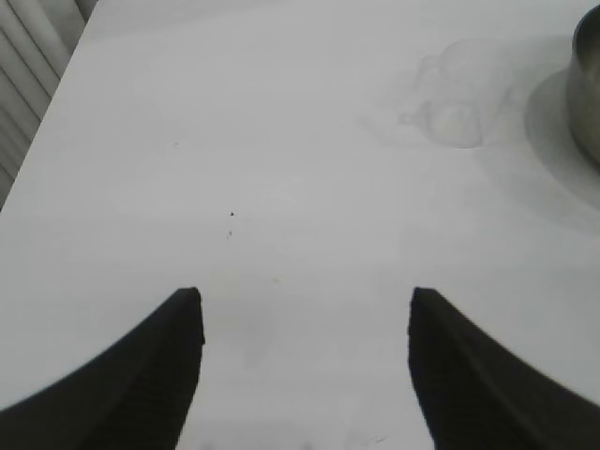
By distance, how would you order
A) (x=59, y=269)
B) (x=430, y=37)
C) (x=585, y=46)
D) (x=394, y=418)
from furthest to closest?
(x=430, y=37)
(x=585, y=46)
(x=59, y=269)
(x=394, y=418)

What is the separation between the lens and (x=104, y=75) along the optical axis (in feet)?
1.697

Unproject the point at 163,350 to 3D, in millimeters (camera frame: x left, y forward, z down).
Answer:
(28, 92, 27)

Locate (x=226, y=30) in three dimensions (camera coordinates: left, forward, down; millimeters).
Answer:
(94, 557, -211)

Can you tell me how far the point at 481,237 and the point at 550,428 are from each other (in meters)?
0.347

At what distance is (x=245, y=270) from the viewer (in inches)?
14.98

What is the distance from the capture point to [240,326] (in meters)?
0.354

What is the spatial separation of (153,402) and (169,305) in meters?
0.024

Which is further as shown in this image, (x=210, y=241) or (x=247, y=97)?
(x=247, y=97)

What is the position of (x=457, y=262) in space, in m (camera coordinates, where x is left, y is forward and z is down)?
(-0.118, 0.381, 0.039)

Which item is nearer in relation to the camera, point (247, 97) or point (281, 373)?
point (281, 373)

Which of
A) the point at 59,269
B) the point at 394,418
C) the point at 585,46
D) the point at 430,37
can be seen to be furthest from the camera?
the point at 430,37

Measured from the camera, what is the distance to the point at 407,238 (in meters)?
0.395

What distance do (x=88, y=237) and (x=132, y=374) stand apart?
35.9cm

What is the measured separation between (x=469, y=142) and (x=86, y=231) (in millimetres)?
349

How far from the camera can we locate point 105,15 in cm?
57.5

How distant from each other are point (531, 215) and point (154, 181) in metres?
0.330

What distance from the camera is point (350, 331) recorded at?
34.8 centimetres

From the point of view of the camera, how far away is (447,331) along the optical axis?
9.6 cm

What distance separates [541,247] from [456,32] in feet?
0.953

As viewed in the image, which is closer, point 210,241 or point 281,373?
point 281,373

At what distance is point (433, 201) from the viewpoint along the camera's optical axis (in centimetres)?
41.7

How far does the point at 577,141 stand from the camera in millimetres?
428
